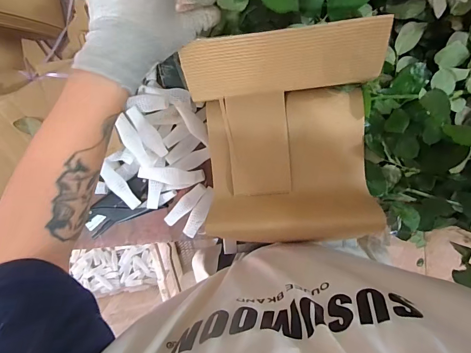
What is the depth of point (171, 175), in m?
0.531
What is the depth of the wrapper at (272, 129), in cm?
39.3
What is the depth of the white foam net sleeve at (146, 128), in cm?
52.3
